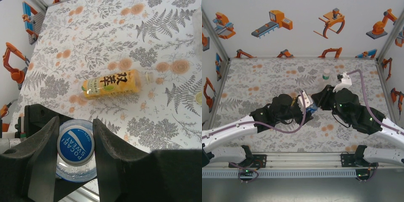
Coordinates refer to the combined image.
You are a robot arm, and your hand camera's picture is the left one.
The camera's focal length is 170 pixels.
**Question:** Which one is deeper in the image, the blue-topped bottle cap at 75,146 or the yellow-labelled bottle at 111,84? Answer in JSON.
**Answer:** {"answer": "yellow-labelled bottle"}

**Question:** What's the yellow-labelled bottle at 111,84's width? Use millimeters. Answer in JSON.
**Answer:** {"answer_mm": 54}

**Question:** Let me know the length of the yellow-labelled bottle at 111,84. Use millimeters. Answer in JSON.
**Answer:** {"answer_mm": 242}

